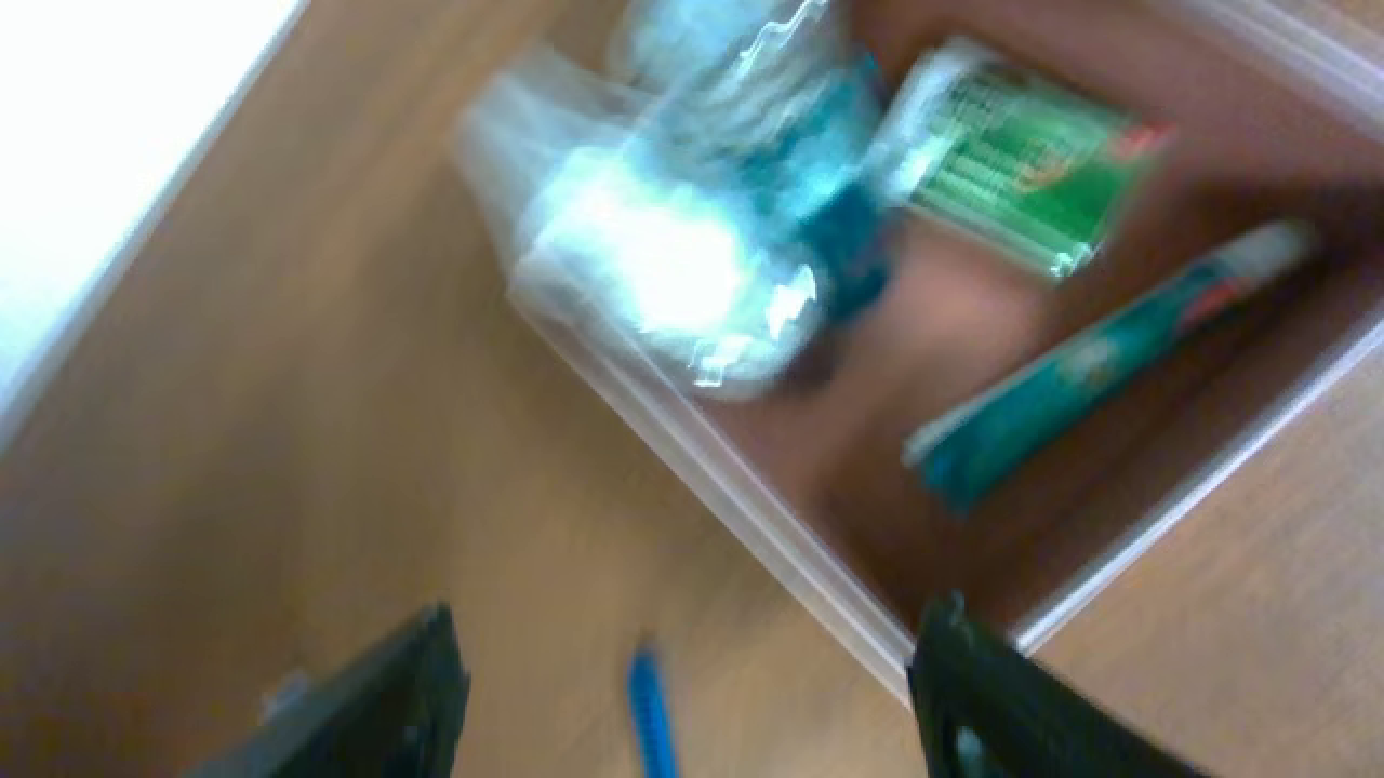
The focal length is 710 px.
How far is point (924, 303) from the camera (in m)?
0.29
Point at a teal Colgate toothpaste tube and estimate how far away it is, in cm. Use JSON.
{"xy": [967, 450], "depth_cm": 26.9}
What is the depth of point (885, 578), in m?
0.28
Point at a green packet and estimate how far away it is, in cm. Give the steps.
Pixel: (1021, 161)
Edges: (895, 99), (1116, 209)
Size in the image = √((1116 − 895)² + (209 − 99)²) = 247 px
Actual size ≈ 8.8 cm
Distance from the camera = focal length × actual size / size in the image = 710 × 8.8 / 247 = 25.3 cm
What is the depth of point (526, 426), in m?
0.34
